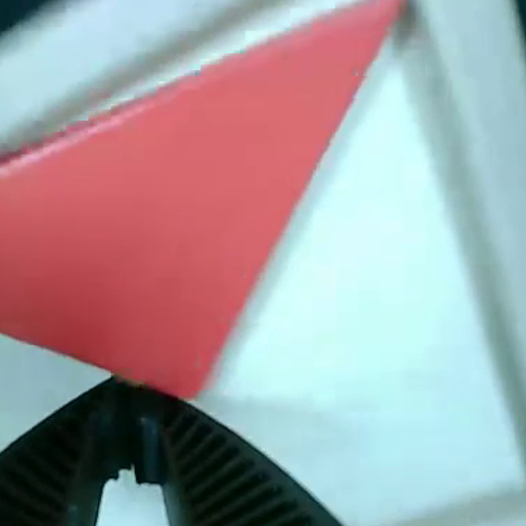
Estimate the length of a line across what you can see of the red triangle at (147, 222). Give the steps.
Real size: about 5.4 cm
Edge pixels: (100, 115), (212, 369)
Size in the image = sqrt((212 - 100)^2 + (369 - 115)^2) = 278 px
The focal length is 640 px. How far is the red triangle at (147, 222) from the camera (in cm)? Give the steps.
Distance from the camera = focal length * real size / size in the image = 640 * 5.4 / 278 = 12.4 cm
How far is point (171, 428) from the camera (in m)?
0.115
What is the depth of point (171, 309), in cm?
12.3
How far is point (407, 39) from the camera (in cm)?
10.1
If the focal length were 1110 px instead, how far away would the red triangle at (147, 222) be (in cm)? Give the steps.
Distance from the camera = focal length * real size / size in the image = 1110 * 5.4 / 278 = 21.6 cm
